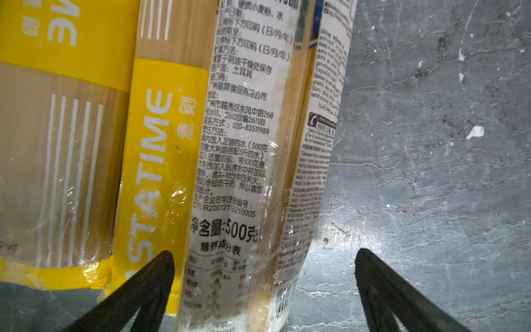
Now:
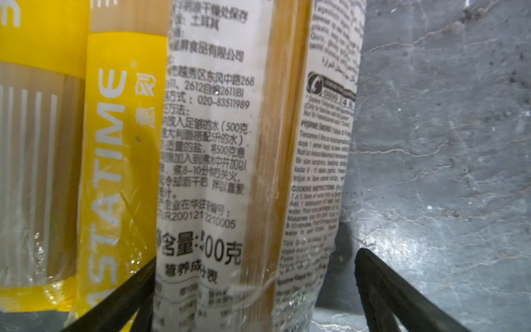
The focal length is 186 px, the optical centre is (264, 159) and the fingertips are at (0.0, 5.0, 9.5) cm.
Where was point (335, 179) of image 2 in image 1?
[319, 183]
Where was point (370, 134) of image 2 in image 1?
[351, 151]
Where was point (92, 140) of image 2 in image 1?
[137, 146]
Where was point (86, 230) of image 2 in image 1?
[127, 219]
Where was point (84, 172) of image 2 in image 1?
[127, 172]
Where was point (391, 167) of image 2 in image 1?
[364, 176]
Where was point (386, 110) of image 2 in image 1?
[363, 134]
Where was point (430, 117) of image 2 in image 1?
[392, 142]
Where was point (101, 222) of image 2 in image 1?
[142, 212]
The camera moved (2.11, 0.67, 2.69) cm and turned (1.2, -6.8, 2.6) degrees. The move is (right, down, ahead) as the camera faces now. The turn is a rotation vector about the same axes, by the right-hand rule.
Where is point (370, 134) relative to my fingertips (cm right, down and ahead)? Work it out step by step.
Same point in image 1: (351, 151)
Lens distortion: small
With the camera's turn undone = (351, 151) rotated by (-1.2, 6.8, -2.6) degrees = (379, 150)
Parallax in y = 150 - 134 = 16 px
Pixels from centre = 150 - 159 = -9 px
Depth = (focal length * move down - pixels from centre * move ahead) / parallax = (186 * 0.67 - (-9) * 2.69) / 16 = (124.62 - (-24.21)) / 16 = 148.83 / 16 = 9.3 cm
Right of the camera: about 5.3 cm
Down from the camera: about -1.1 cm
From the fingertips = (right, down, depth) - fingertips = (5.3, -1.1, 9.3) - (0.0, 5.0, 9.5) = (5.3, -6.1, -0.2) cm
Between the fingers? no
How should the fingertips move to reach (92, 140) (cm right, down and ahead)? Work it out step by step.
Same point in image 1: (137, 146)
Lens distortion: small
With the camera's turn undone = (137, 146) rotated by (-1.2, 6.8, -2.6) degrees = (167, 156)
Parallax in x = 167 - 92 = 75 px
Pixels from centre = 167 - 264 = -97 px
Depth = (focal length * move right - pixels from centre * move ahead) / parallax = (186 * 2.11 - (-97) * 2.69) / 75 = (392.46 - (-260.93)) / 75 = 653.39 / 75 = 8.7 cm
Right of the camera = (x - centre x) * depth / focal length = (92 - 264) * 8.7 / 186 = -8.0 cm
Down from the camera = (y - centre y) * depth / focal length = (140 - 159) * 8.7 / 186 = -0.9 cm
From the fingertips = (right, down, depth) - fingertips = (-8.0, -0.9, 8.7) - (0.0, 5.0, 9.5) = (-8.0, -5.9, -0.8) cm
Between the fingers? no
